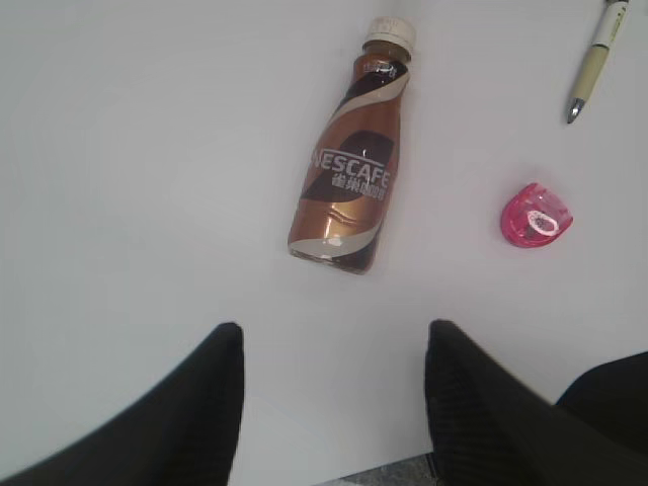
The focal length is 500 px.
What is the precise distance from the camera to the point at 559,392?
331 millimetres

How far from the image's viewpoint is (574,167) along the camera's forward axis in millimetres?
338

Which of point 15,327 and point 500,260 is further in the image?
point 15,327

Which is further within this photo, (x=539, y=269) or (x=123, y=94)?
(x=123, y=94)

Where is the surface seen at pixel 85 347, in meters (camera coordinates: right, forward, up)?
(-0.175, 0.368, -0.089)

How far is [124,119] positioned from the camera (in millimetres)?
375

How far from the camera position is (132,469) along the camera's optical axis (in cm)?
6.4

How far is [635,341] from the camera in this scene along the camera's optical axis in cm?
32.8

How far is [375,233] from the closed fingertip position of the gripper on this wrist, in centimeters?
18.9

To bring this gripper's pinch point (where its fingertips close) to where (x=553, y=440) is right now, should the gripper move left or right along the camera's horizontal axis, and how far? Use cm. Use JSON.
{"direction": "right", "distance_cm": 3.0}

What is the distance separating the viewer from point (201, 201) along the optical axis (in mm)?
365

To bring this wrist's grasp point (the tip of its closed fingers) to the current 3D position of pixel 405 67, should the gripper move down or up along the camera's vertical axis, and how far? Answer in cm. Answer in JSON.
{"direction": "up", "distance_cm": 13.3}

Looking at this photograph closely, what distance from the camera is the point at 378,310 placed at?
0.346 metres

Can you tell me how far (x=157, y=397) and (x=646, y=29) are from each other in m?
0.389

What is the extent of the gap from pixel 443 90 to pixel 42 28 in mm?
309

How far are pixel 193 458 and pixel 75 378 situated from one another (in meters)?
0.334

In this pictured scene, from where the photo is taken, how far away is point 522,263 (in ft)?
1.110

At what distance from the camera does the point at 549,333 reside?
1.095 ft

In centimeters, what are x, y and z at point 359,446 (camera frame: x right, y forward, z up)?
(2.4, 34.2, -15.0)

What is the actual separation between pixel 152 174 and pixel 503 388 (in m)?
0.331

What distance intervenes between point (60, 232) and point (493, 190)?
317mm

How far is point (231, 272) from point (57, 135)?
0.171 metres

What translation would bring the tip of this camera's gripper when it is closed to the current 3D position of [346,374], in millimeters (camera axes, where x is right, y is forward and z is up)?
(13, 225, -71)

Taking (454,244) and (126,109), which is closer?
(454,244)

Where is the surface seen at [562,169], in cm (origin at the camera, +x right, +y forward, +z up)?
(16.1, 33.9, 3.8)
